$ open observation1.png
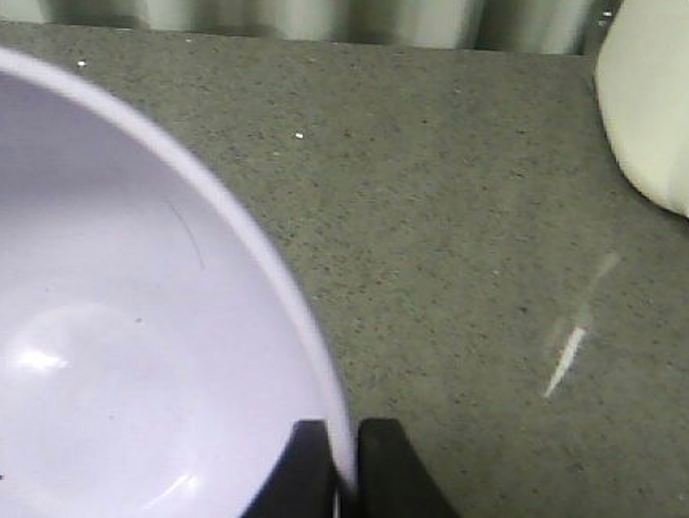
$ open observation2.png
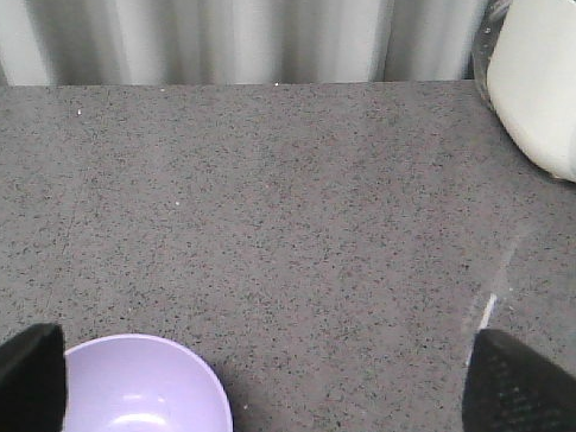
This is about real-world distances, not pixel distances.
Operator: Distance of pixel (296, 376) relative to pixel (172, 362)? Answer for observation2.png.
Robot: 96 mm
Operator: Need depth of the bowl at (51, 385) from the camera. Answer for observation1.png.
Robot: 171 mm
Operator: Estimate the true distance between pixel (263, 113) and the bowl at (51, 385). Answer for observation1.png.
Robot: 514 mm
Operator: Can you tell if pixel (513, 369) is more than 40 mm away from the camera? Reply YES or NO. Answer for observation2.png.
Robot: YES
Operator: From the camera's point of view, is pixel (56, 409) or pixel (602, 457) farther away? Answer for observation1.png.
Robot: pixel (602, 457)
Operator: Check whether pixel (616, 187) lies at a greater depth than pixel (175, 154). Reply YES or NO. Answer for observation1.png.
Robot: YES
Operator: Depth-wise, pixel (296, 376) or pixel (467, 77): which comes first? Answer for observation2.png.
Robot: pixel (296, 376)
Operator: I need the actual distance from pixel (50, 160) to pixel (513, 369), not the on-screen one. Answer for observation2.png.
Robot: 559 mm
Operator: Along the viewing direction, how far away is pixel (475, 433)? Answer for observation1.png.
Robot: 502 mm
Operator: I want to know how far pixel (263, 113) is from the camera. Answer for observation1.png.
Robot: 663 mm
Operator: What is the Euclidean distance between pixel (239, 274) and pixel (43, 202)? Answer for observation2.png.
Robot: 202 mm
